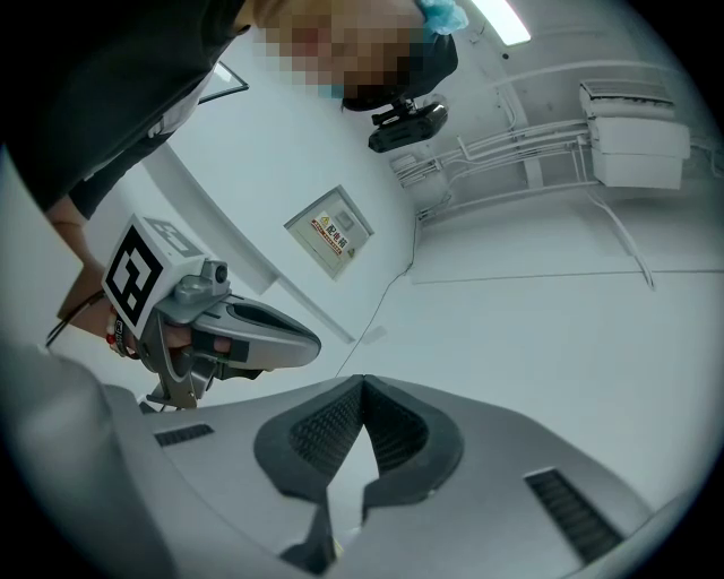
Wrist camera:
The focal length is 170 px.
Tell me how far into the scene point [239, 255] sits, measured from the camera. 82.9 cm
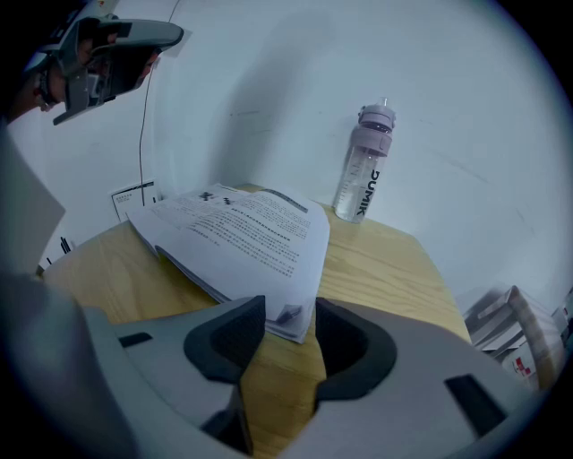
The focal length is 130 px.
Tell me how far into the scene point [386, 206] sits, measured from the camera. 33.4 cm
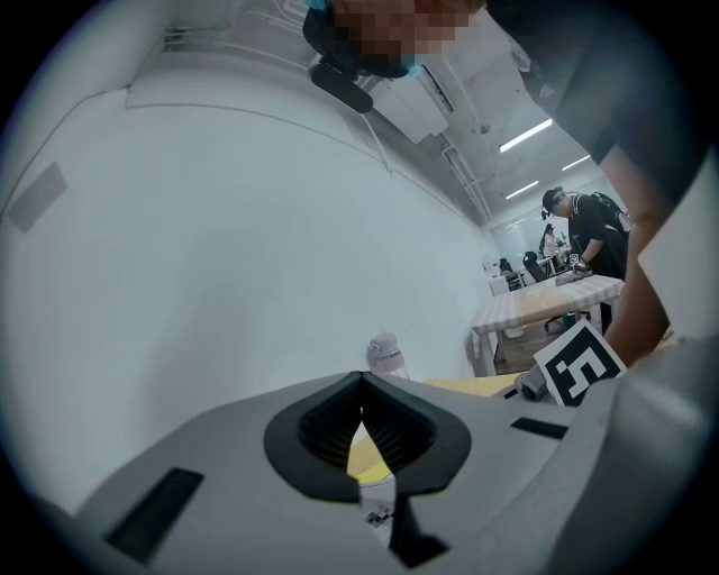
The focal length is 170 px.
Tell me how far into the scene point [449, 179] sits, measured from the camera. 317.7 cm
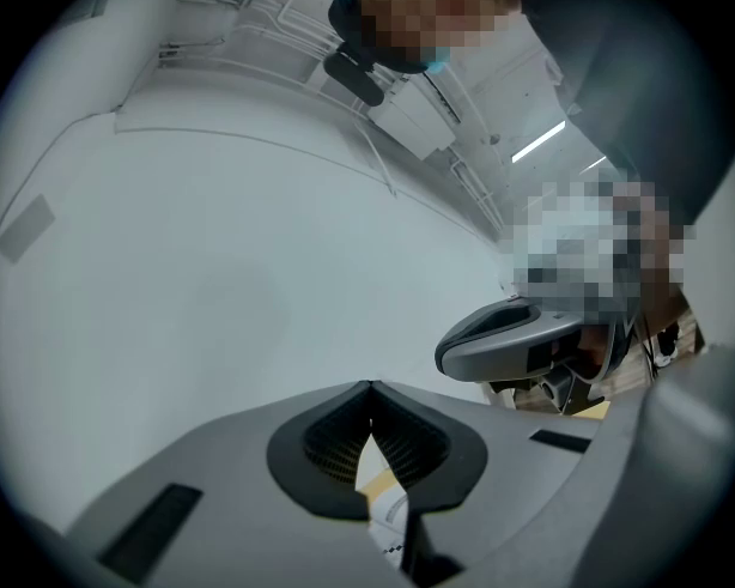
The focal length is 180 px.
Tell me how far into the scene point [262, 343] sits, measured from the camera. 40.2 cm
